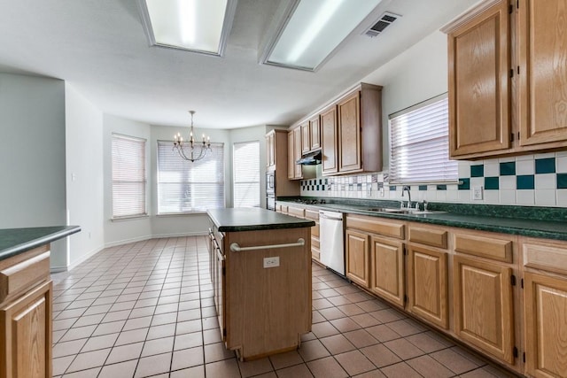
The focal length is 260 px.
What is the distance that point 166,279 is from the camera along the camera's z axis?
3.41 meters

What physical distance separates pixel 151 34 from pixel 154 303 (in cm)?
263

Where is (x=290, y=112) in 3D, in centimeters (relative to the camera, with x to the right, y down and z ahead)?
(14, -157, 539)

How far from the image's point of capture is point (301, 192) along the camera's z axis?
19.3ft

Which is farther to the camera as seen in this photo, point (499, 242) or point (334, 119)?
point (334, 119)

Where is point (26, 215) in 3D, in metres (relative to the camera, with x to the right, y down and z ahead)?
(-3.48, 0.36, 3.53)

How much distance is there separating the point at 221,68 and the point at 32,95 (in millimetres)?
2636

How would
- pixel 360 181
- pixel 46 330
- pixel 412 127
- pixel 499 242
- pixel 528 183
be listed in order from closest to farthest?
pixel 46 330, pixel 499 242, pixel 528 183, pixel 412 127, pixel 360 181

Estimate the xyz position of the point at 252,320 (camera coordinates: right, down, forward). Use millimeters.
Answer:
(-214, 897, 1775)

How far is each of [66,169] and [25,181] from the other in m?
0.47

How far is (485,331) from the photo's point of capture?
1634mm

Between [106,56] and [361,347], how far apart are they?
391 cm

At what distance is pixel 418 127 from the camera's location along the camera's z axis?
290 centimetres

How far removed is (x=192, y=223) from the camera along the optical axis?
648 cm

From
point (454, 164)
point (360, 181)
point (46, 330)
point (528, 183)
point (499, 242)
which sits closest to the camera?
point (46, 330)

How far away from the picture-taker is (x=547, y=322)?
1348mm

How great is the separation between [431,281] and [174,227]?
5748mm

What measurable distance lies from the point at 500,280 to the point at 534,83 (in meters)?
1.20

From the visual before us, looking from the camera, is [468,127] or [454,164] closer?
[468,127]

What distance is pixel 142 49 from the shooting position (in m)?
2.84

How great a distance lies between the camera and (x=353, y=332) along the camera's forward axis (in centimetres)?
210

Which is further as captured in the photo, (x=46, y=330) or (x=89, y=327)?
(x=89, y=327)

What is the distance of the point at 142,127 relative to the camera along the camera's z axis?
19.5 feet
